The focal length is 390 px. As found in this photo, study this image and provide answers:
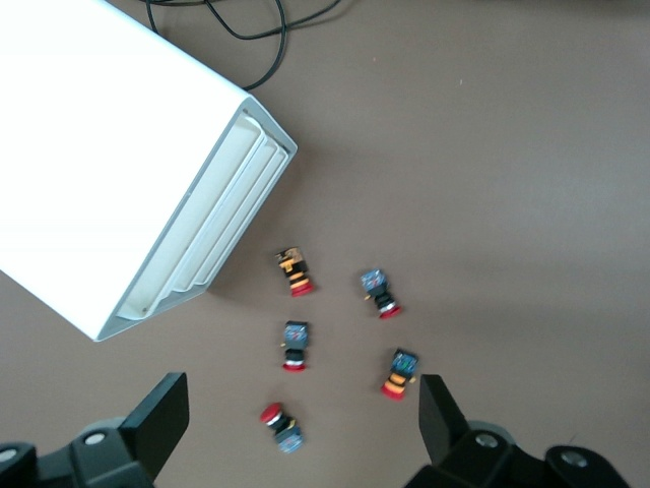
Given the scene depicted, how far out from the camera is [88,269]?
37.1 cm

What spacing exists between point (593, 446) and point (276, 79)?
0.785 meters

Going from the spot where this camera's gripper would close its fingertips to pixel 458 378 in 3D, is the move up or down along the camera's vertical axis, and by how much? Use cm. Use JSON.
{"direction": "down", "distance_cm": 15.2}

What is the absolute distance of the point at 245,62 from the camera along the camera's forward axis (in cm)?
63.0

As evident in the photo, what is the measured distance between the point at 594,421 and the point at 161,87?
2.534 ft

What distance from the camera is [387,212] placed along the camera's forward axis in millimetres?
632

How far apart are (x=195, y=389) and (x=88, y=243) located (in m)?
0.402

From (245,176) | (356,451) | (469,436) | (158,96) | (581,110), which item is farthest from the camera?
(356,451)

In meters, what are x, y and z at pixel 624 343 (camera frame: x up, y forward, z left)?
(-0.150, 0.619, -0.470)

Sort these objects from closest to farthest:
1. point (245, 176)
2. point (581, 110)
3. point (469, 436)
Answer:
point (469, 436) → point (245, 176) → point (581, 110)

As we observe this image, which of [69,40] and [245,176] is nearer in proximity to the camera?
[69,40]

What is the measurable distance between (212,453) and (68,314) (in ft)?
1.433

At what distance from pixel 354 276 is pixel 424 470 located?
1.831 ft

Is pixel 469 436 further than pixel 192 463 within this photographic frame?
No

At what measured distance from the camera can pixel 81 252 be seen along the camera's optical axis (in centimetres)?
37.0

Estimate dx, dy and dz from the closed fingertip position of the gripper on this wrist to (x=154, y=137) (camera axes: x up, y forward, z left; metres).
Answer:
(0.163, 0.192, 0.147)

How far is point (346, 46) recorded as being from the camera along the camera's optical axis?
616 mm

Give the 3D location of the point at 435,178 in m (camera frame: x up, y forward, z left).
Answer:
(0.111, 0.622, -0.169)

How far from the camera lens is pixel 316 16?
61.6cm

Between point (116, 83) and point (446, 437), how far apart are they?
1.273ft

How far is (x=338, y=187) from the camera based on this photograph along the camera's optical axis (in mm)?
635

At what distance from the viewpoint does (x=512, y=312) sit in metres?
0.629

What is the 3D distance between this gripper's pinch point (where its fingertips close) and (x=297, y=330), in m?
0.475

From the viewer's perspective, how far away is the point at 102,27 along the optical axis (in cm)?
35.0

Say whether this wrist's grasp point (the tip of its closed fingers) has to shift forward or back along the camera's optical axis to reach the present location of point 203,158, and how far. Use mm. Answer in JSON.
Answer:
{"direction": "forward", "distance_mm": 190}

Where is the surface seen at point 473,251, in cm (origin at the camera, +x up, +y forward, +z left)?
(-0.5, 62.6, -23.2)

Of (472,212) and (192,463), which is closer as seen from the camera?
(472,212)
